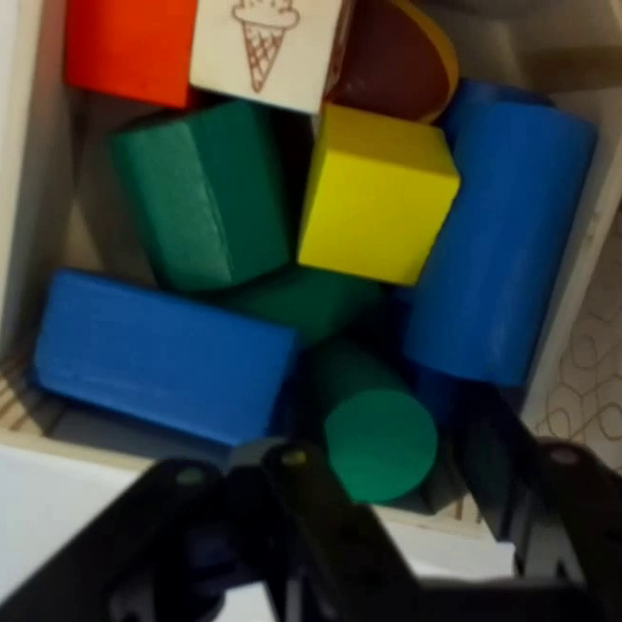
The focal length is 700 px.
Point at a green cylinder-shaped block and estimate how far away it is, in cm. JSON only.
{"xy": [381, 443], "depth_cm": 16.2}
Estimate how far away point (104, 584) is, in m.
0.09
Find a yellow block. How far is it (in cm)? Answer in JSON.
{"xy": [375, 195], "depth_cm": 15.1}
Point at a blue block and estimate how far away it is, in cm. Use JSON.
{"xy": [163, 357], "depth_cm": 15.9}
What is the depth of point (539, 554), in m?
0.12
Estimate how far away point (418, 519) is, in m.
0.17
